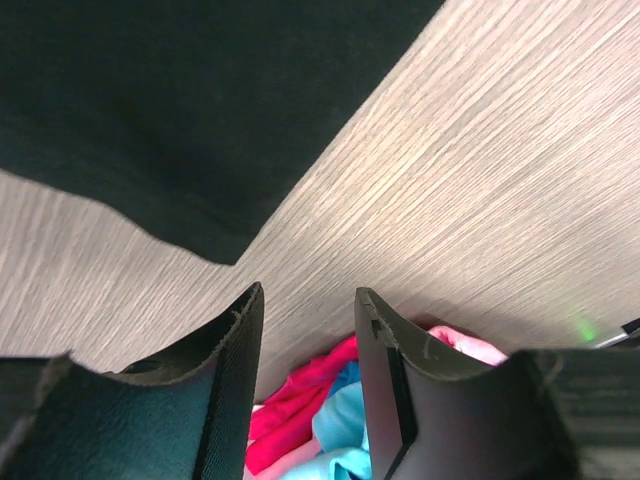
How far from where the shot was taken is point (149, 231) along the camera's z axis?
0.171 meters

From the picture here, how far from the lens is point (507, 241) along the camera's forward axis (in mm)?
211

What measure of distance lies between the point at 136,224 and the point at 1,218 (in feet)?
0.167

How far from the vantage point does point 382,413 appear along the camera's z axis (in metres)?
0.090

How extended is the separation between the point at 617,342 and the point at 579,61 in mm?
309

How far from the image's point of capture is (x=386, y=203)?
17.8 centimetres

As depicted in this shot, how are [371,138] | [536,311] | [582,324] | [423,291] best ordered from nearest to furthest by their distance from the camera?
1. [371,138]
2. [423,291]
3. [536,311]
4. [582,324]

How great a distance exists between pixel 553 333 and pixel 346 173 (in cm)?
25.2

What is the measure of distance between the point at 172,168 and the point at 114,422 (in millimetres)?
120

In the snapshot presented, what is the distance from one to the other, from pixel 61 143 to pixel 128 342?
0.468 feet

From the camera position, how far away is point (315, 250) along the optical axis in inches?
7.73

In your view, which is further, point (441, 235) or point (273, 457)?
point (273, 457)

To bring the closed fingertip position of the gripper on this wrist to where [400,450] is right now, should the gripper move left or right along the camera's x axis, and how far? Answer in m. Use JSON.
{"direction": "right", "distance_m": 0.018}

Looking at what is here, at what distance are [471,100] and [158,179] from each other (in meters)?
0.121

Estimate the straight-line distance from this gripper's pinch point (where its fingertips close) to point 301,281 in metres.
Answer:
0.065

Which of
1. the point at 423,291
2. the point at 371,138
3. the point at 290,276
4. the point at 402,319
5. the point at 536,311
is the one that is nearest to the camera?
the point at 402,319

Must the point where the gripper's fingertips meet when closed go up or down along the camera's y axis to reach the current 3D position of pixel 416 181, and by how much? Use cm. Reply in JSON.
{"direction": "up", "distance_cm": 4.5}

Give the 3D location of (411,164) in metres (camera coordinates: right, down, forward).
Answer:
(0.038, -0.032, 0.163)

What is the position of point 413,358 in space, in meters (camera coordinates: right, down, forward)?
(0.019, 0.023, 0.079)

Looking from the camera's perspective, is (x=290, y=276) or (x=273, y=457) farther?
(x=273, y=457)

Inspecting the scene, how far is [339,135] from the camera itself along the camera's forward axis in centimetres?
14.8

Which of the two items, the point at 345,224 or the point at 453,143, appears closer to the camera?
the point at 453,143

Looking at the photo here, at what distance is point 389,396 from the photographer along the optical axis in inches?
3.22

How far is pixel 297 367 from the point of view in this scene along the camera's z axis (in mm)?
294

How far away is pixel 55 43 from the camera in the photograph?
0.112m

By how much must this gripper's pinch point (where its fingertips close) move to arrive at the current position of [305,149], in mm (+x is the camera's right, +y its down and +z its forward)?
(-3, -54, 1)

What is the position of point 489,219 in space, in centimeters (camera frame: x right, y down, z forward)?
(8.4, -1.1, 19.6)
